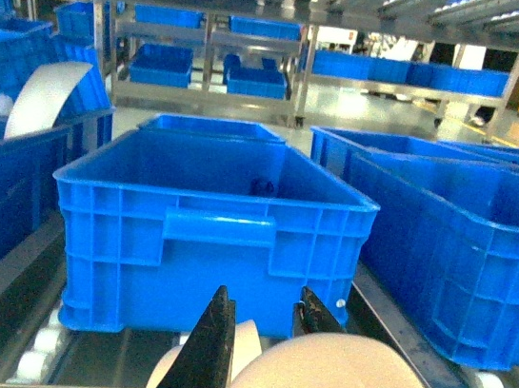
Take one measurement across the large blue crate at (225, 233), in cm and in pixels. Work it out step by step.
Actual span ≈ 29.1 cm
Opposite edges: (66, 229), (365, 238)
Span in the image = sqrt((365 - 66)^2 + (238 - 229)^2) = 299 px
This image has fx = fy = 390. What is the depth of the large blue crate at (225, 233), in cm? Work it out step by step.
Distance = focal length * actual span / span in the image = 390 * 29.1 / 299 = 38.0 cm
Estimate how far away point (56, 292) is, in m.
0.517
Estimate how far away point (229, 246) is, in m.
0.375
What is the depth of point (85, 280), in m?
0.379
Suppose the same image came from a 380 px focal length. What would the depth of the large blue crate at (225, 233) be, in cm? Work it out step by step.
Distance = focal length * actual span / span in the image = 380 * 29.1 / 299 = 37.0 cm
